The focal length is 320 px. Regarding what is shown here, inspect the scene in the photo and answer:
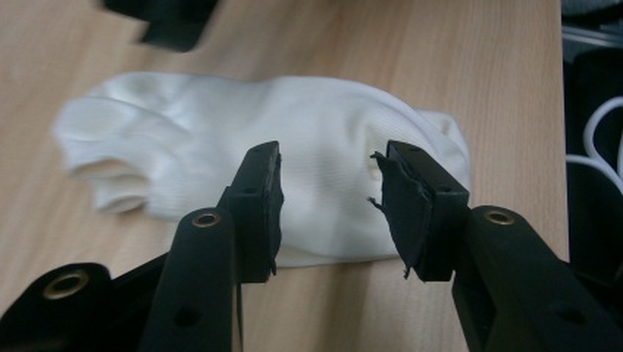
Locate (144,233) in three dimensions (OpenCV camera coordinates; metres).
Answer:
(-0.070, 0.024, 0.133)

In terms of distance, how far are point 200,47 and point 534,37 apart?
0.604 ft

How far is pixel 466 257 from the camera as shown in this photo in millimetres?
73

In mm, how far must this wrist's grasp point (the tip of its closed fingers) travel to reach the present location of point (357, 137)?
20

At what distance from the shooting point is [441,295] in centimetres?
12.1

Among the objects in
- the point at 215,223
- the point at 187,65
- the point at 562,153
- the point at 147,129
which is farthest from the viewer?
the point at 187,65

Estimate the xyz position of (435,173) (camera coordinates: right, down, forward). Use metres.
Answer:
(0.032, -0.001, 0.083)

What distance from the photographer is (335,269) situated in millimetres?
123

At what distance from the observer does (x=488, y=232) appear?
0.07 meters

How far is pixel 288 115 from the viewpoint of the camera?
13.1cm

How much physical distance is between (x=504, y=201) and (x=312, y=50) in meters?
0.12

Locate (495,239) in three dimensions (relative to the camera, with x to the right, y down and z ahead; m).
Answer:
(0.038, 0.013, 0.065)

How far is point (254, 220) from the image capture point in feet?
0.25

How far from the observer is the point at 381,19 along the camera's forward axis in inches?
7.15

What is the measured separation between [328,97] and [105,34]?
5.69 inches

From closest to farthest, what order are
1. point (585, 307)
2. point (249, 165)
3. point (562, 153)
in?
point (585, 307), point (249, 165), point (562, 153)

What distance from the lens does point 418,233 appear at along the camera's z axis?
0.264 feet

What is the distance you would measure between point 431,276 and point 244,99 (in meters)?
0.11

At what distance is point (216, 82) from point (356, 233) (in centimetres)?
10.0

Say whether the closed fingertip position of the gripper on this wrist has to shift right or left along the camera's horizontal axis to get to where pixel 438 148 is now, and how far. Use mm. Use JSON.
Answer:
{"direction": "right", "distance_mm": 45}

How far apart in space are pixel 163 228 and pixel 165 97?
0.185ft

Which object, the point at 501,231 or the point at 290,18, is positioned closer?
the point at 501,231

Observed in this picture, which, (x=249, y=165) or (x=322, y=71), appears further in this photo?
(x=322, y=71)

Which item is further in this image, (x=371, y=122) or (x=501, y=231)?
(x=371, y=122)

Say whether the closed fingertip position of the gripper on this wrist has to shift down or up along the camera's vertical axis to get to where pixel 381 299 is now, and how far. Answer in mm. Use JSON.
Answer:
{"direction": "down", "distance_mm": 52}

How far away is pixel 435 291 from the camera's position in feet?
0.40

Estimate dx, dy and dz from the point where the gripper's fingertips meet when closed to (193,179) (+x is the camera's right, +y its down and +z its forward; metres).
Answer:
(-0.048, 0.006, 0.008)
